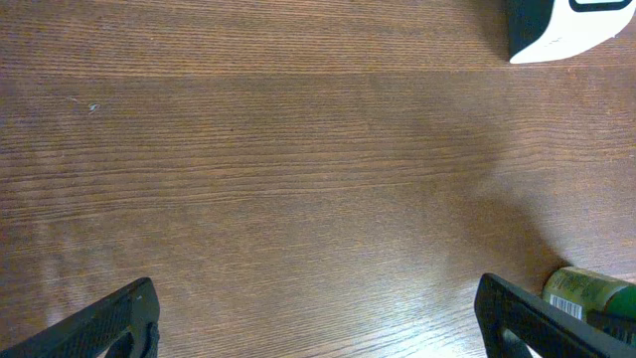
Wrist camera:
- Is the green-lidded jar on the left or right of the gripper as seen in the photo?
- right
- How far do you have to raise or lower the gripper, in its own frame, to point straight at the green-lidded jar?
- down 0.154 meters
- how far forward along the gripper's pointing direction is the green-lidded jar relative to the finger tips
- 0.150 meters
